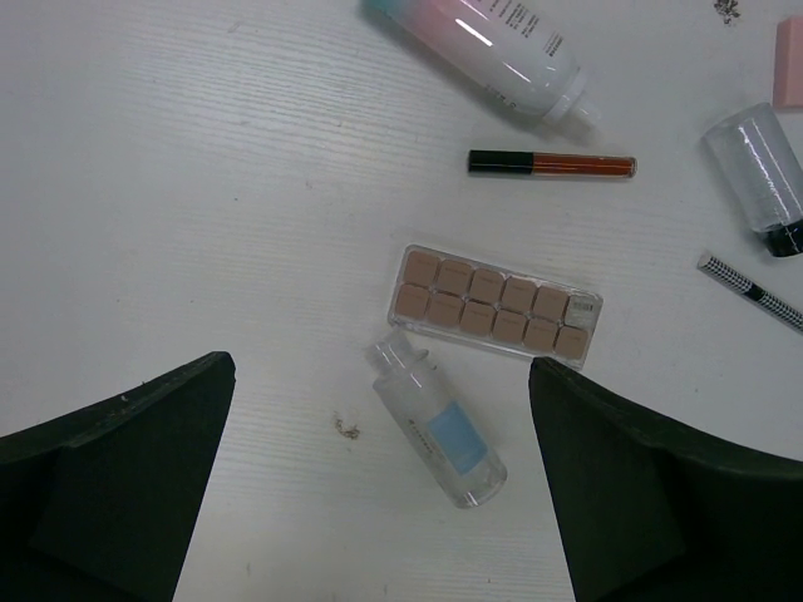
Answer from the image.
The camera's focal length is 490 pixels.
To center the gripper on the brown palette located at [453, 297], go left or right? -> Right for the brown palette located at [453, 297].
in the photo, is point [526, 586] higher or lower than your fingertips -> Point [526, 586] is lower in the photo.
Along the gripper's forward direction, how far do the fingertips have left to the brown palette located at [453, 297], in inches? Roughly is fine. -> About 4 inches, forward only.
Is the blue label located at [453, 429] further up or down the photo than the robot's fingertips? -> In the photo, the blue label located at [453, 429] appears further down.
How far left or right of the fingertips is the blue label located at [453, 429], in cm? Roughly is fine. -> Looks like 4 centimeters right.
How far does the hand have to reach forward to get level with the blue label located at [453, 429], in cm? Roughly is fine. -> 4 centimeters forward.
